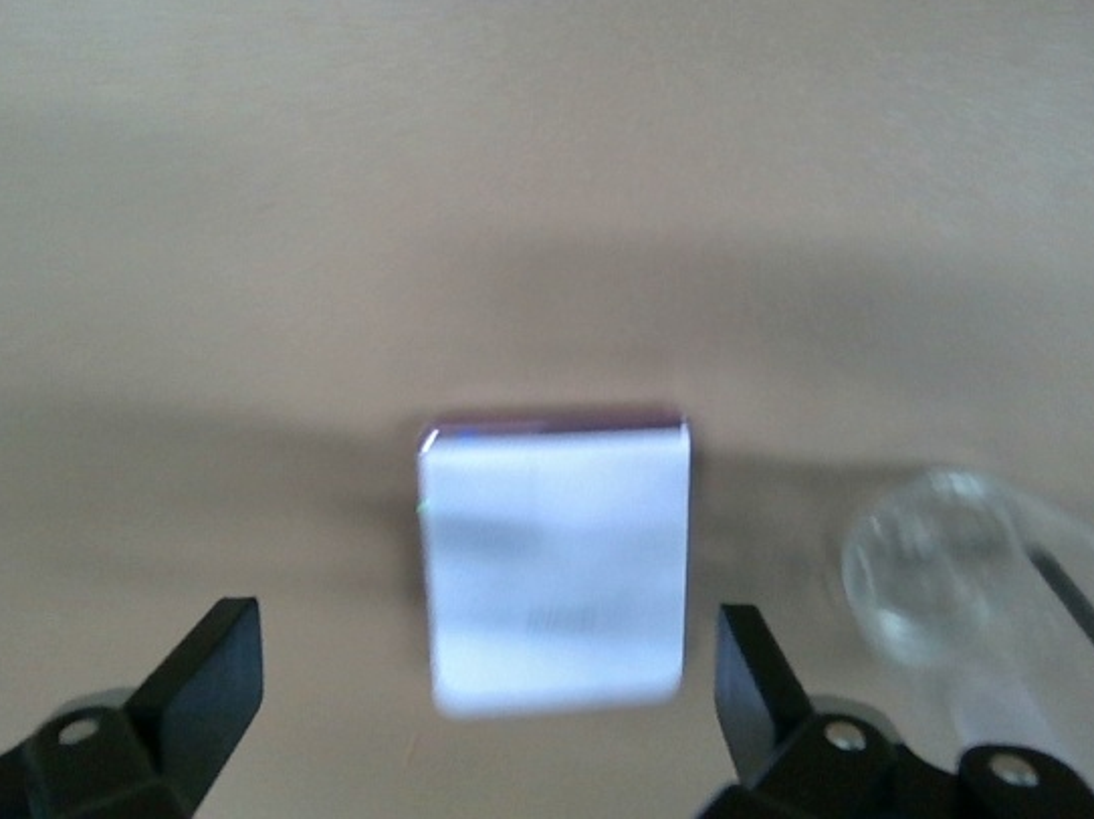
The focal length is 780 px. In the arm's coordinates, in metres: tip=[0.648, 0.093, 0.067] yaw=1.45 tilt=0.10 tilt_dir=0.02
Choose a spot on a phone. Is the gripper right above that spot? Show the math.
Phone: pixel (556, 563)
Spot straight below the gripper: (504, 507)
Gap right in the picture ≈ 0.014 m
Gap up in the picture ≈ -0.018 m
Picture right, in the arm's axes = (cos(yaw), sin(yaw)) = (cos(1.45), sin(1.45)) = (0.121, 0.993)
Picture up, in the arm's axes = (-sin(yaw), cos(yaw)) = (-0.993, 0.121)
Move = gap right · picture right + gap up · picture up = 0.014 · (0.121, 0.993) + (-0.018) · (-0.993, 0.121) = (0.020, 0.012) m
New position = tip + move = (0.648, 0.093) + (0.020, 0.012) = (0.668, 0.105) m
Length of the move = √(0.020² + 0.012²) = 0.023 m
Lined up (within 0.02 m)? 0.023 ≥ 0.02, so no
